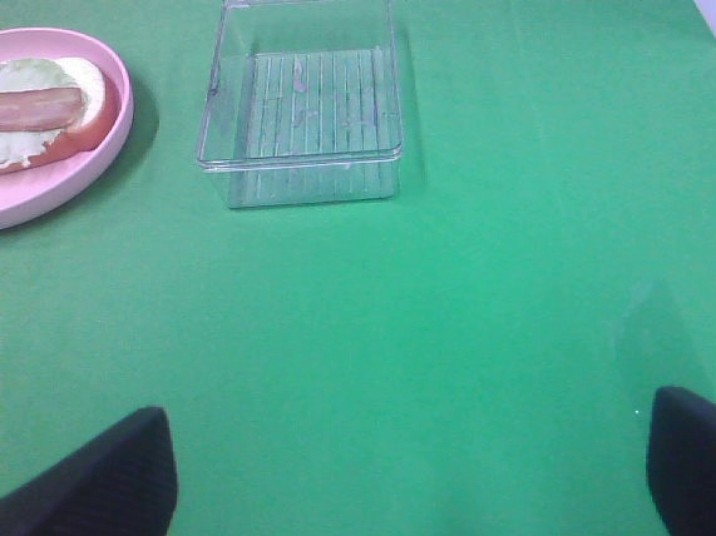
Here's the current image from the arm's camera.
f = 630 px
Q: lateral delta fingertips to the plate seen at x=31, y=193
(in metres) Positive means right.
A: -0.247
Q: Would a 0.21 m advance of the TCP along its approach vector fall short of the plate seen at x=31, y=193? (yes/no)
A: yes
